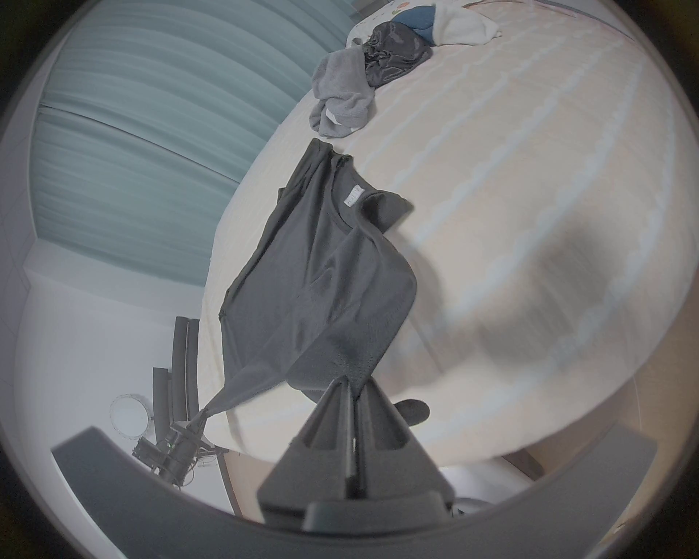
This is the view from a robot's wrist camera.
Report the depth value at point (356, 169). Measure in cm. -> Approx. 26.1 centimeters.
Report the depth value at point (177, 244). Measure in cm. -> Approx. 151.6 centimeters.
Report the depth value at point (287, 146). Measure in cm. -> Approx. 56.6 centimeters.
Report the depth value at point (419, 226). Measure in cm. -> Approx. 17.5 centimeters.
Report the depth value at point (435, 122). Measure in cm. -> Approx. 18.5 centimeters.
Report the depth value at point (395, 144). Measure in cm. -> Approx. 22.3 centimeters.
